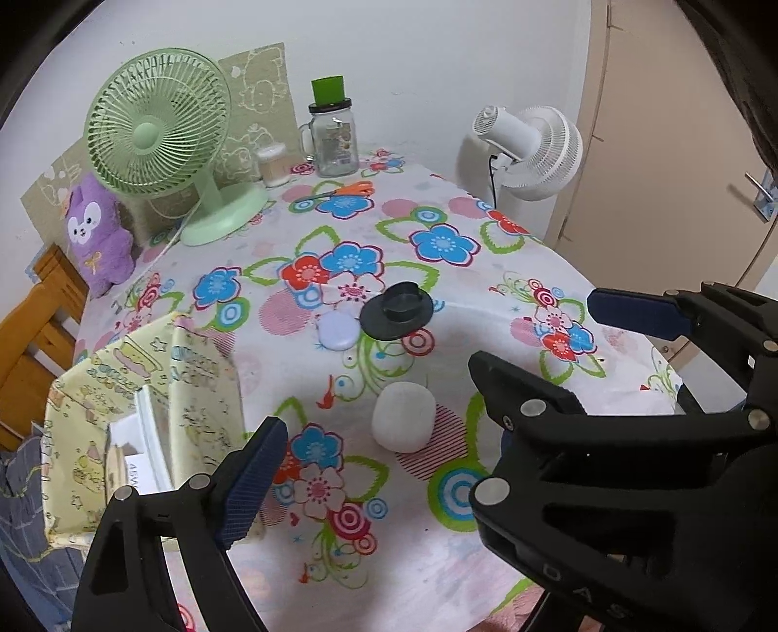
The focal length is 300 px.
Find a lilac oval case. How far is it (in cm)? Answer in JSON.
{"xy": [336, 331], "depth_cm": 26.6}
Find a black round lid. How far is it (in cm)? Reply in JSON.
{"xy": [397, 311], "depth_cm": 26.6}
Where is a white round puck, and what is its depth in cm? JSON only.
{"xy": [402, 423], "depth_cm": 20.7}
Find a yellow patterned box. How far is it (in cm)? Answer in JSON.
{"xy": [195, 389], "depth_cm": 15.9}
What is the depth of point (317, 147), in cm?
42.0
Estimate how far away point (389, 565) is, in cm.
16.4
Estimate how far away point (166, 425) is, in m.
0.182
